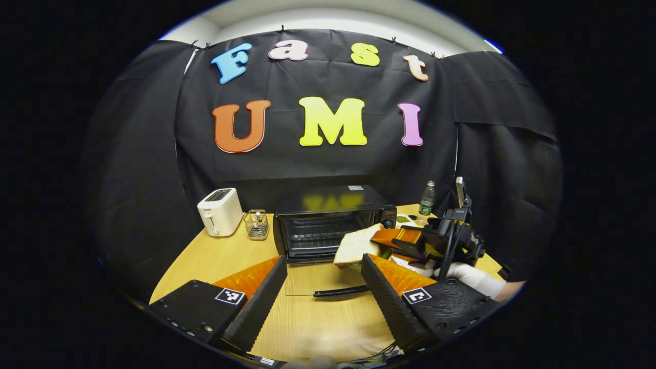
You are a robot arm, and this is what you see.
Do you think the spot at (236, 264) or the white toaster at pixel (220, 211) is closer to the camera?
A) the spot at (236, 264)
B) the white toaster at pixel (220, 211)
A
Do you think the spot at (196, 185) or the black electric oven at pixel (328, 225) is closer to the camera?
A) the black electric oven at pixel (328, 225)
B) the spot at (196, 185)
A
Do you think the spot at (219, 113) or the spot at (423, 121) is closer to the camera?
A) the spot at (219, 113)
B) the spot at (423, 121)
A
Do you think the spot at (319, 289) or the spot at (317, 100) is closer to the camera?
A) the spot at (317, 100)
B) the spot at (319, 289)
B
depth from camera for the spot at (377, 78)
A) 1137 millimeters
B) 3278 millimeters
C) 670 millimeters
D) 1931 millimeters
C
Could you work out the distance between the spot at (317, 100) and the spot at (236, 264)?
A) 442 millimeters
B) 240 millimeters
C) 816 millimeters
C
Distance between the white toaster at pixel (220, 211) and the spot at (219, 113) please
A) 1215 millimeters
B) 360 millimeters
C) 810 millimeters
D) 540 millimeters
D
